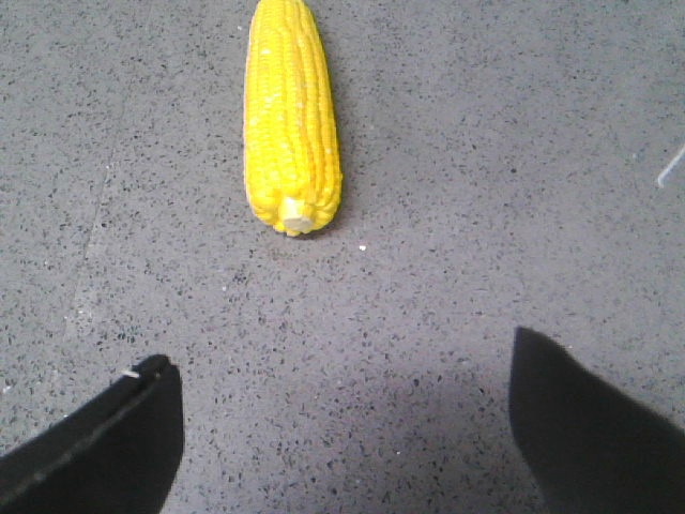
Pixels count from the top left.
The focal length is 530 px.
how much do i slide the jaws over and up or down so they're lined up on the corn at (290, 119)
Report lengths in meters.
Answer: 0.029m to the left, 0.036m up
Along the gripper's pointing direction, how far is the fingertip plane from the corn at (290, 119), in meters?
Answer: 0.175m
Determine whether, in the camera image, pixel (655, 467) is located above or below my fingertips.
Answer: below
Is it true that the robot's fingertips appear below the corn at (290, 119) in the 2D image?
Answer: yes
